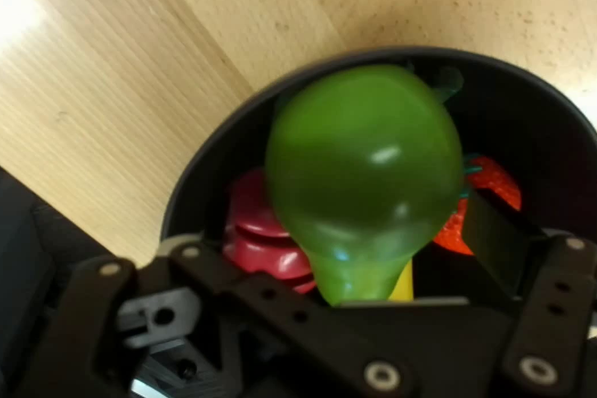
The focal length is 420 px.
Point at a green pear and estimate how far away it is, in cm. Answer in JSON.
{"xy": [365, 153], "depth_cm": 11.7}
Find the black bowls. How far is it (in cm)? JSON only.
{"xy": [565, 159], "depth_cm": 14.9}
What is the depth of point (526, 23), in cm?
17.6
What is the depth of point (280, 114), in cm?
13.0
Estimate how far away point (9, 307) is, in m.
1.10
